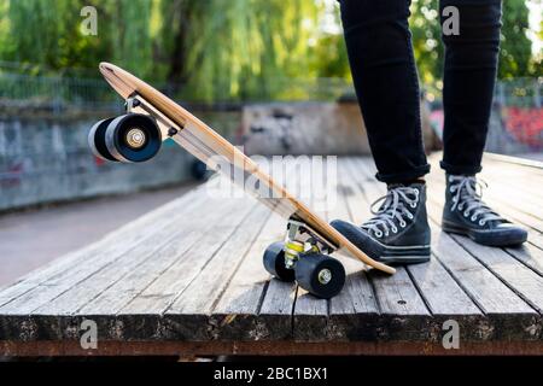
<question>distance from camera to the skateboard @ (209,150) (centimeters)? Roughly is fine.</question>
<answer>That's 153 centimeters.</answer>
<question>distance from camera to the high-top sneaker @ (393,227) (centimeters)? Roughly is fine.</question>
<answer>That's 170 centimeters.</answer>
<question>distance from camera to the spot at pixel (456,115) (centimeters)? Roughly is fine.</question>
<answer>That's 189 centimeters.</answer>
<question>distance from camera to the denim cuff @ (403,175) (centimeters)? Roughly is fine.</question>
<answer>That's 168 centimeters.</answer>
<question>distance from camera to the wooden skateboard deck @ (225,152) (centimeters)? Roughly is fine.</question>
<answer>That's 151 centimeters.</answer>
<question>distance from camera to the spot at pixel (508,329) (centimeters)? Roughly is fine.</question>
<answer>That's 147 centimeters.</answer>
